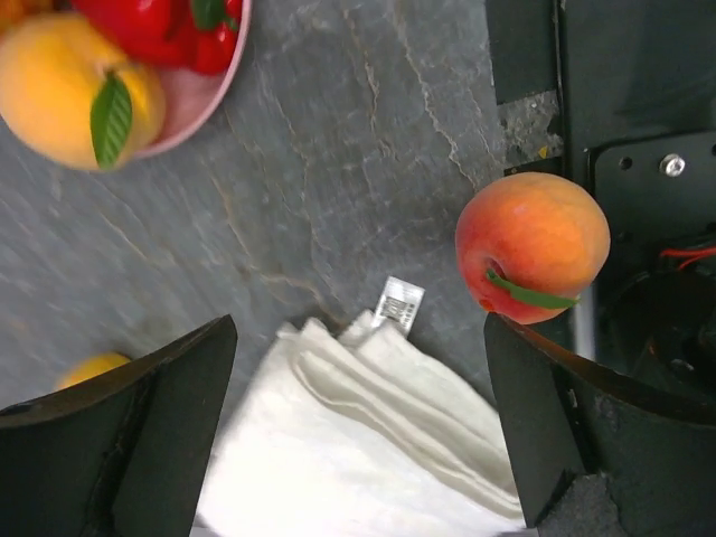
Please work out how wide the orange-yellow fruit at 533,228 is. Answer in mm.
Best guess: 72 millimetres.
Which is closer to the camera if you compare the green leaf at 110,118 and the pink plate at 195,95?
The green leaf is closer to the camera.
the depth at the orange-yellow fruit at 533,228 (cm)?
19.0 centimetres from the camera.
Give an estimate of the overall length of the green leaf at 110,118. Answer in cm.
4.7 centimetres.
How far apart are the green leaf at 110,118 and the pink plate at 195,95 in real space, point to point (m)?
approx 0.057 metres
